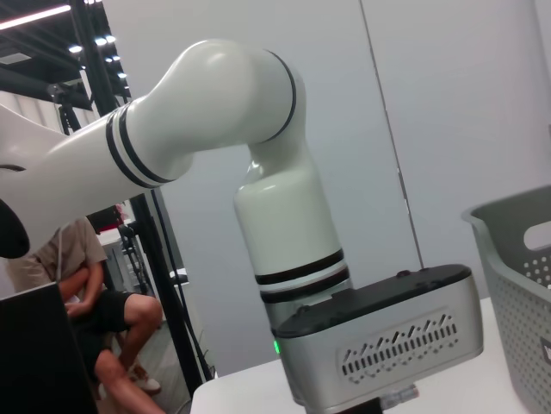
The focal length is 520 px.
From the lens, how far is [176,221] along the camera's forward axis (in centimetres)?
88.1

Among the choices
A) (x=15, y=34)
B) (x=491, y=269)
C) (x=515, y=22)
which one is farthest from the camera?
(x=15, y=34)

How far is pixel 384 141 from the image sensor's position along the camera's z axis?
836mm

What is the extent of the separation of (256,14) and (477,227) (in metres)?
0.513

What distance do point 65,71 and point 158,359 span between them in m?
2.365

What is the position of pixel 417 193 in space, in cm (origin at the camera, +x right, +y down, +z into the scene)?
(22.1, -2.7, 84.7)

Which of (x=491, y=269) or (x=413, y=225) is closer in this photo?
(x=491, y=269)

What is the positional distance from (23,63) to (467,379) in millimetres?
4120

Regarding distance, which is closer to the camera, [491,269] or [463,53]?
[491,269]

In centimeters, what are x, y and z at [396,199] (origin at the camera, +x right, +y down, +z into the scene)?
(18.9, -1.7, 85.0)

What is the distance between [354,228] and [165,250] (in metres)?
0.471

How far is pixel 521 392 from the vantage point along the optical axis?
51.0cm

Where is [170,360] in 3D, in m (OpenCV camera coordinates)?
(-0.595, 0.810, 2.841)

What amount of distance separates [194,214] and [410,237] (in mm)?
361

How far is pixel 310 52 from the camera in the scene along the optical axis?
2.690 ft

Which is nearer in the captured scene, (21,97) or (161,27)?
(161,27)

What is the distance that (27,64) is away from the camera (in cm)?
390.5

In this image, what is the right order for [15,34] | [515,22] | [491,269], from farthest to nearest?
[15,34] > [515,22] > [491,269]

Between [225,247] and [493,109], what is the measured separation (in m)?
0.482

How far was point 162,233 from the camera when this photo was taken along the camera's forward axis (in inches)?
44.93

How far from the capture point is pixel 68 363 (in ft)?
1.952

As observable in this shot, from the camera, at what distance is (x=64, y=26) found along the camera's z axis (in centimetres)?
371.9

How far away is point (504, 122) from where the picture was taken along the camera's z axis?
81.8cm
